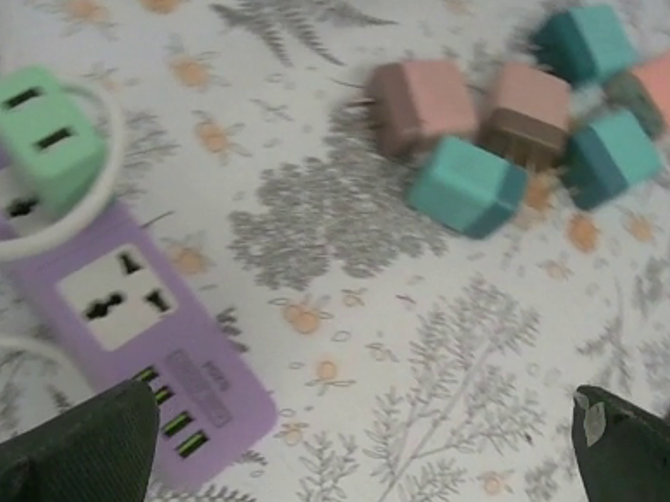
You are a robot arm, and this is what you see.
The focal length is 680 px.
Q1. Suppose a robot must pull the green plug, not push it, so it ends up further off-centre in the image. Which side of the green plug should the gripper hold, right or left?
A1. Left.

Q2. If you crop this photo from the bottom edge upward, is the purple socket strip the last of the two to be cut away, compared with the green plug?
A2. No.

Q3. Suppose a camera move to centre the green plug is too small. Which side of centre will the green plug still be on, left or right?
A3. Left.

